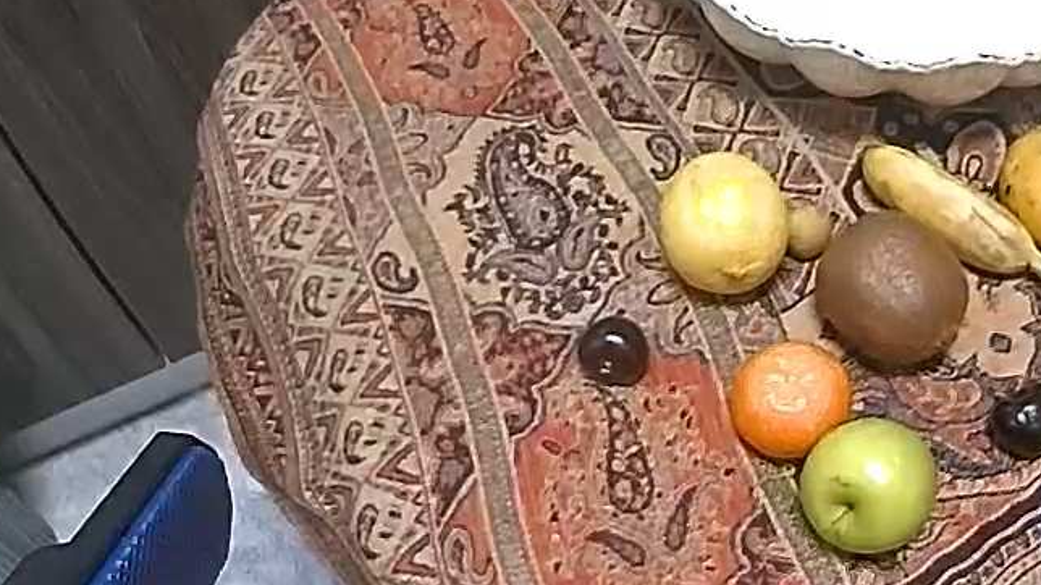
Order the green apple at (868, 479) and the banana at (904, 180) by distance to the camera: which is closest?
green apple
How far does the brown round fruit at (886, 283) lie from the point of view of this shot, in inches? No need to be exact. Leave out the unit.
15
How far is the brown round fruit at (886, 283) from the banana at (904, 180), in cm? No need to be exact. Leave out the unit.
8
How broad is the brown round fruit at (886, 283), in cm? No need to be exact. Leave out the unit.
6
